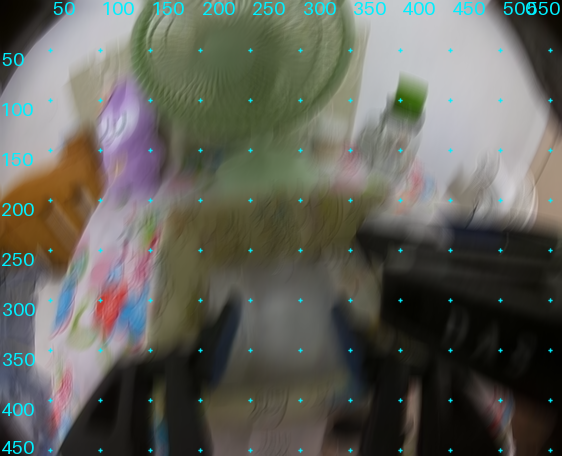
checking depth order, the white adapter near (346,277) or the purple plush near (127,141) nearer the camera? the white adapter
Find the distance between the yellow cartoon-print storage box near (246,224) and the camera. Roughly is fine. 0.18 m
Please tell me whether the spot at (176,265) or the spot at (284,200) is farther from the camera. the spot at (284,200)
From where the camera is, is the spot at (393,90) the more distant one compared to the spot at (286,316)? yes
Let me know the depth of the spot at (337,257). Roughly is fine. 0.22 m
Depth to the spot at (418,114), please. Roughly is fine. 0.25 m
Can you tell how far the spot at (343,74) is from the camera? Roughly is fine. 0.15 m
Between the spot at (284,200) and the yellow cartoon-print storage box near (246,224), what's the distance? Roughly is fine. 0.04 m
